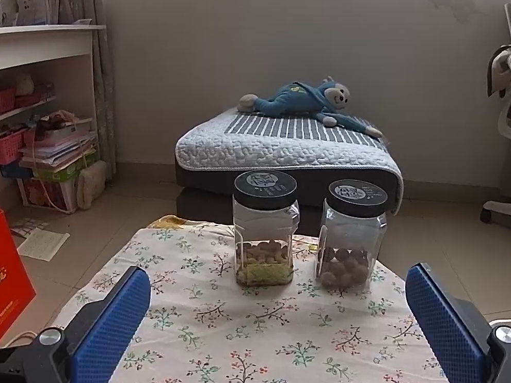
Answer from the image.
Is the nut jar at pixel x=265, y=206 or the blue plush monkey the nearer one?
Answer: the nut jar
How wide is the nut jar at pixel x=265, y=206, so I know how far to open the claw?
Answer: approx. 9.1 centimeters
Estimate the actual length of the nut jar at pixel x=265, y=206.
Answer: approx. 18.6 centimeters
